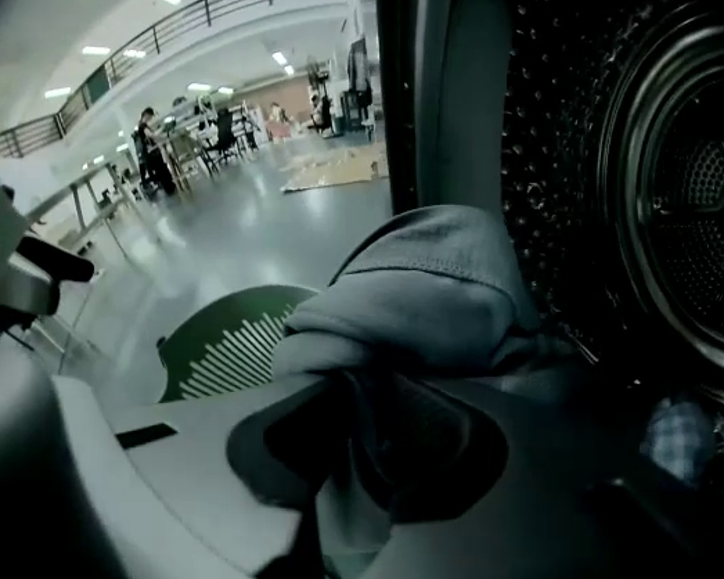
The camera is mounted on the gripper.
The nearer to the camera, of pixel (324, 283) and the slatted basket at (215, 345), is the slatted basket at (215, 345).
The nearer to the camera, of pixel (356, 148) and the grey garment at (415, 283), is the grey garment at (415, 283).
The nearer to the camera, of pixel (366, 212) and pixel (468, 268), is pixel (468, 268).
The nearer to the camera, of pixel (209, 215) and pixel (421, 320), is pixel (421, 320).
